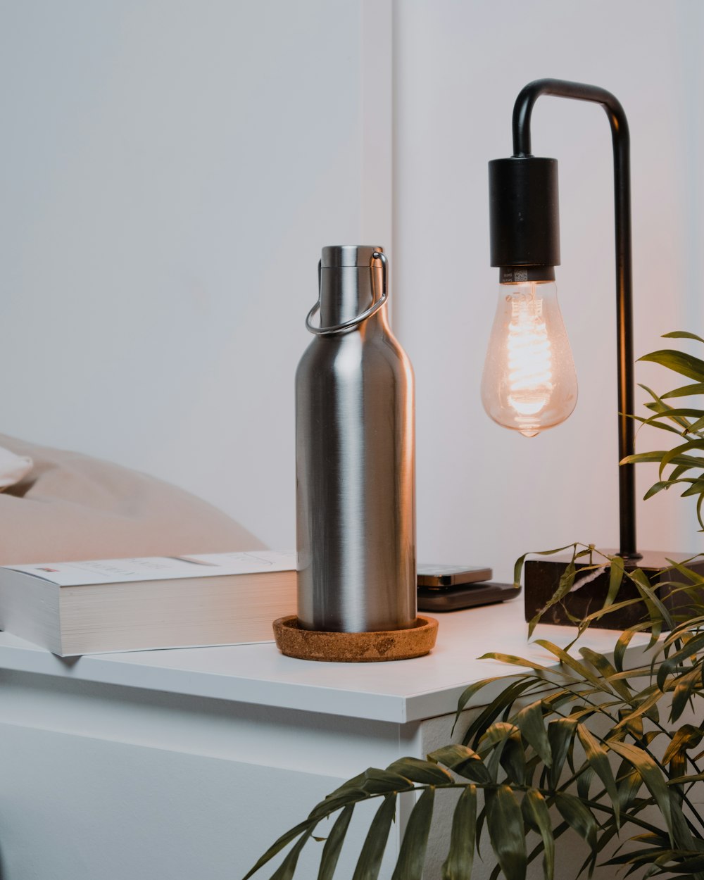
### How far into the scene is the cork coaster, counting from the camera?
36.5 inches

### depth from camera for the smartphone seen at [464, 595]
45.6 inches

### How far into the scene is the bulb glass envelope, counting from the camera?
41.5 inches

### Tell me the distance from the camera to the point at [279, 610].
40.0 inches

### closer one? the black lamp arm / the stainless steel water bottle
the stainless steel water bottle

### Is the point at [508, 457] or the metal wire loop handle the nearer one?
the metal wire loop handle

